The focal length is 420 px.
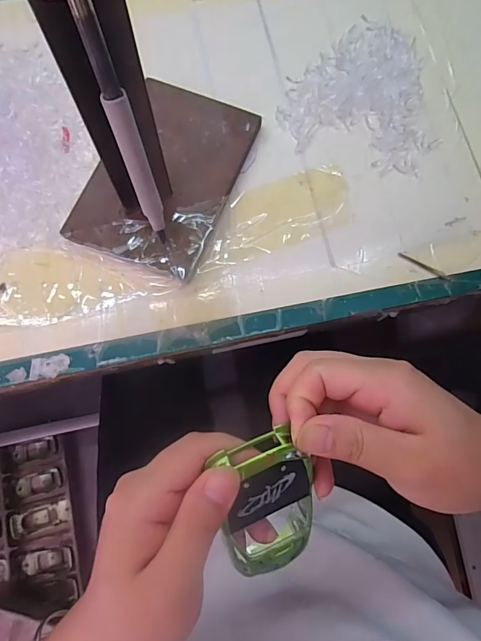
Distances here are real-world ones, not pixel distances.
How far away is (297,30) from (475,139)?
17.8 cm

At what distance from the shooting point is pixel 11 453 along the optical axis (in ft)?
3.219

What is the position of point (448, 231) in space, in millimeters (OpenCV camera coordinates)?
(159, -68, 318)

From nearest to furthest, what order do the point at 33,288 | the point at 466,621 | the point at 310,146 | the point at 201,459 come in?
the point at 201,459 < the point at 466,621 < the point at 33,288 < the point at 310,146

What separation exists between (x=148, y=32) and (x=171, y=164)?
5.29 inches

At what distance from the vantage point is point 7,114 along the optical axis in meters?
0.331

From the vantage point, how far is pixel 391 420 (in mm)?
180

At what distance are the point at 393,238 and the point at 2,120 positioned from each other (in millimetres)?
320

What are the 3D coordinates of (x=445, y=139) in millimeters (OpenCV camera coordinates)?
(167, -147, 338)

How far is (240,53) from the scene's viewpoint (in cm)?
35.7

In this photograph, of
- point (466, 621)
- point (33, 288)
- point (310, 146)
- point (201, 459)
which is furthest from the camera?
point (310, 146)

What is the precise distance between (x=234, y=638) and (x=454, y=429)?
0.690 ft

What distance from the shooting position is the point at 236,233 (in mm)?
315

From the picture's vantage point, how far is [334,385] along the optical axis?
0.190 m

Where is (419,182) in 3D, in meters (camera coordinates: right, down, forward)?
(0.141, -0.109, 0.328)

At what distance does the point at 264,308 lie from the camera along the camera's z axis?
303 millimetres

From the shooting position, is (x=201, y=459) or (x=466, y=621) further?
(x=466, y=621)

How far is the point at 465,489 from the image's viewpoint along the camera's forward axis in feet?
0.571

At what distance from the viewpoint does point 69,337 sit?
294mm

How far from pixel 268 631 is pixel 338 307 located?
8.74 inches

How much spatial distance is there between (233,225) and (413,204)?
0.466 feet

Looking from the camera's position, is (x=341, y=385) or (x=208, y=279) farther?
(x=208, y=279)

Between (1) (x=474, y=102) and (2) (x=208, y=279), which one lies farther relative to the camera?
(1) (x=474, y=102)
